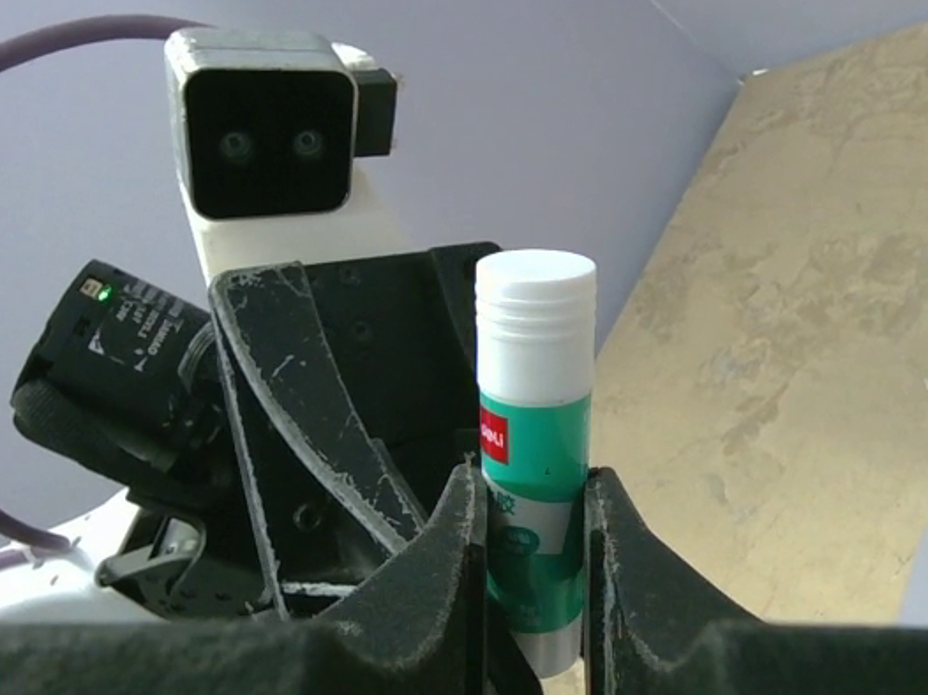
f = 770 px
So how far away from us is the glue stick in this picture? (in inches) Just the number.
5
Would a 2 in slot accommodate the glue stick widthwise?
Yes
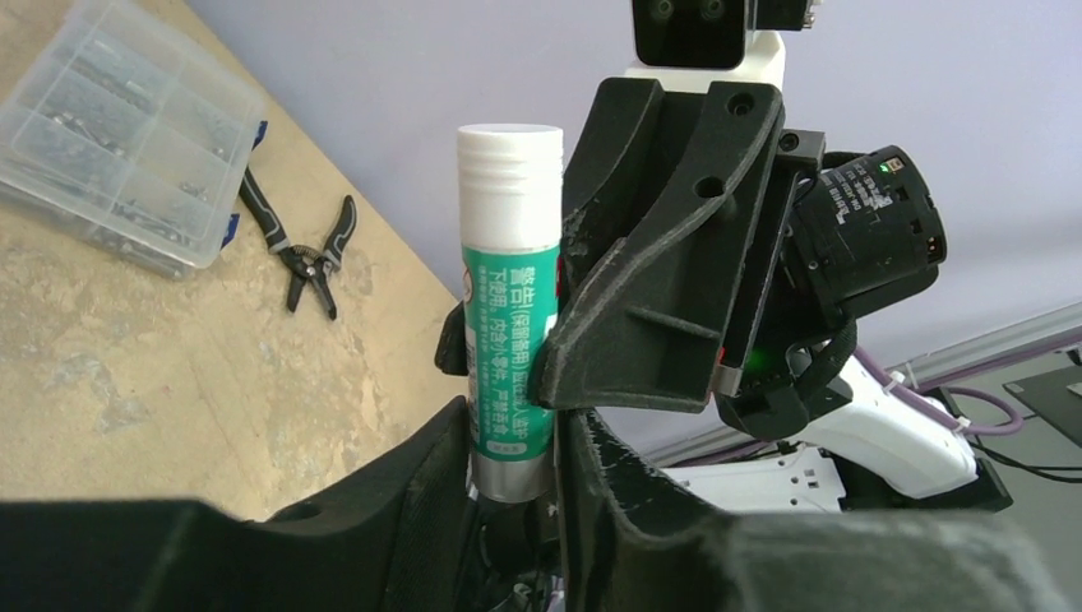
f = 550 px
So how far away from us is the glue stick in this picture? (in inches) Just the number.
4
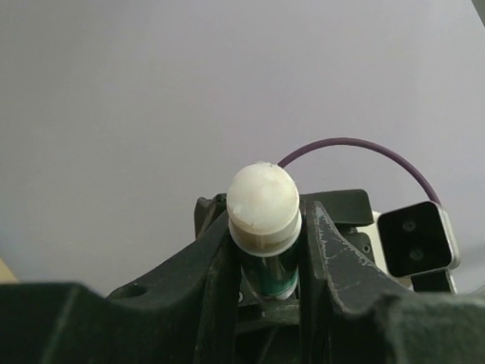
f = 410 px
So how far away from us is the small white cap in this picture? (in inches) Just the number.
4
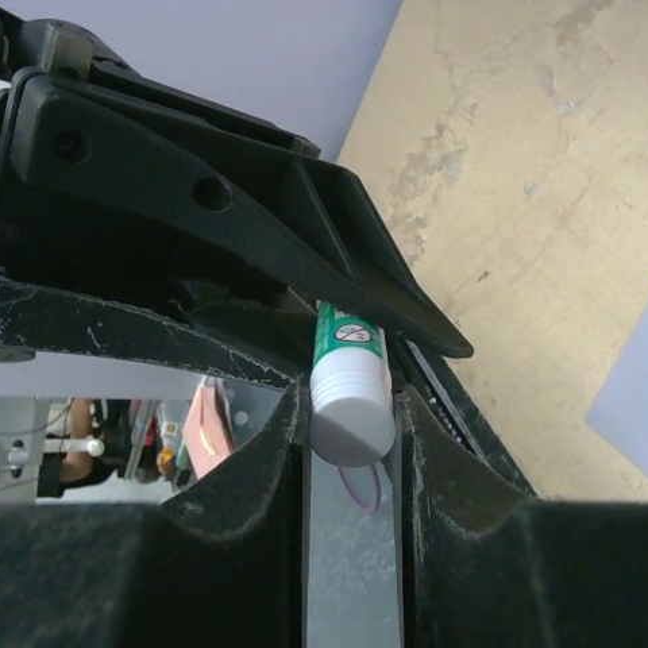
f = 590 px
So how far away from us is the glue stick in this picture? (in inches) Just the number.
5
